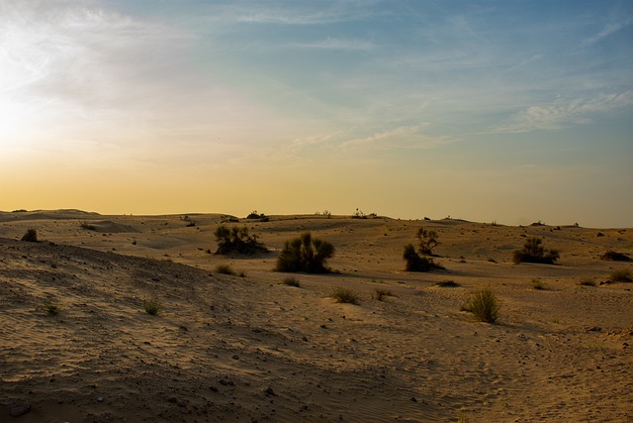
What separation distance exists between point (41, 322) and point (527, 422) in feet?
25.5

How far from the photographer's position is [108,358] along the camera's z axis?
8.60 meters

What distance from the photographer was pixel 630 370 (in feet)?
40.4

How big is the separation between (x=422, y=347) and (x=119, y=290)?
724cm

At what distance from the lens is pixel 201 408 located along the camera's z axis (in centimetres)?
757

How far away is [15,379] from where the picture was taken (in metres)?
7.19

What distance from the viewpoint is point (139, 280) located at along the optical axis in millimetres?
16453

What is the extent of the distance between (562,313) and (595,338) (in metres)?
4.35

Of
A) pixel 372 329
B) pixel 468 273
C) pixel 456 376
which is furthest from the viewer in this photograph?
pixel 468 273

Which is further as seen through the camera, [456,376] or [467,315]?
[467,315]

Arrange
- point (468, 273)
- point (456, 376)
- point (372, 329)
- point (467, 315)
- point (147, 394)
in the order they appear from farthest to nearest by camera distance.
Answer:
1. point (468, 273)
2. point (467, 315)
3. point (372, 329)
4. point (456, 376)
5. point (147, 394)

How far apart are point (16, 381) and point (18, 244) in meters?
13.4

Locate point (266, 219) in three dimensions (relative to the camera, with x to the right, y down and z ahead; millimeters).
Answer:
(-5787, 917, 69938)

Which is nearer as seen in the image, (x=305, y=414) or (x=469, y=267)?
(x=305, y=414)

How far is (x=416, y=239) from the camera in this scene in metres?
47.8

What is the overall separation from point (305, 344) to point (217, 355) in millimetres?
2726

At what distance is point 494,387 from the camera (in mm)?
10914

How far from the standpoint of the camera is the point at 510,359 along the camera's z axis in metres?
13.2

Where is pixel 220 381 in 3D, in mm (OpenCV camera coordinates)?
(-1378, 2431, 8625)

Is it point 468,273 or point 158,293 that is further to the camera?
point 468,273

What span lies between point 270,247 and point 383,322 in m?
29.5

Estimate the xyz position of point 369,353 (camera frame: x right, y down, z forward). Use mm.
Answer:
(1097, 2933, 12516)

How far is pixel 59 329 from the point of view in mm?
9664
